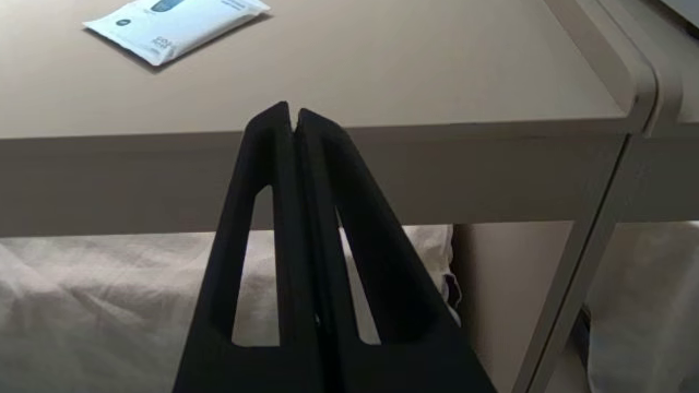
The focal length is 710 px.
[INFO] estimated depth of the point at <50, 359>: 30.4 inches.
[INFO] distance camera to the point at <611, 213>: 22.6 inches.
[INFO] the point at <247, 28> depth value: 22.1 inches.
